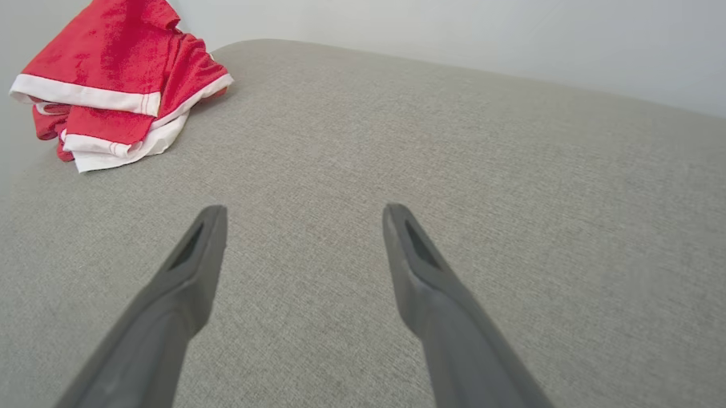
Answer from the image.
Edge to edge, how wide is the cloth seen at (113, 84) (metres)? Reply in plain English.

It's about 0.173 m across.

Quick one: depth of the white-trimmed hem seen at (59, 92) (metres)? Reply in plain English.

It's about 0.377 m away.

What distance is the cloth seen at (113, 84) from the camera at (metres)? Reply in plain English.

0.384 m from the camera.

